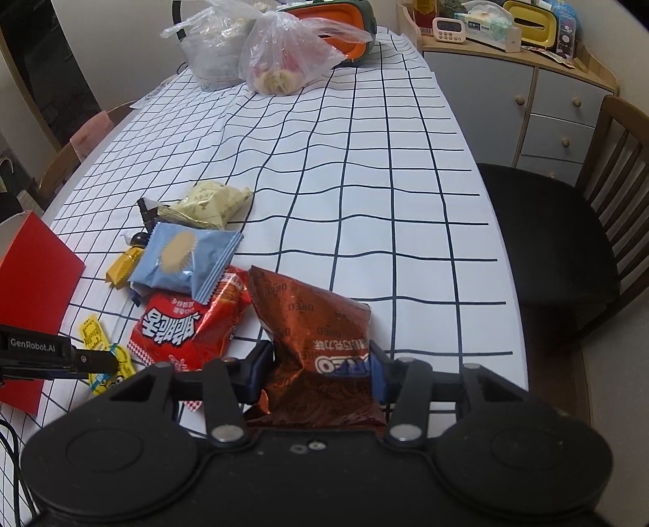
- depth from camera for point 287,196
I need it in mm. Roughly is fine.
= 288
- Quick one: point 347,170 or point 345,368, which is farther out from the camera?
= point 347,170
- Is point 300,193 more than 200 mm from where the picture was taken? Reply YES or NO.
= YES.
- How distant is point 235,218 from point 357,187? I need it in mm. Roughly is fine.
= 122
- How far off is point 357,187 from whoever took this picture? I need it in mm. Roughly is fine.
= 276
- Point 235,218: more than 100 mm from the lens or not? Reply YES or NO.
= YES.
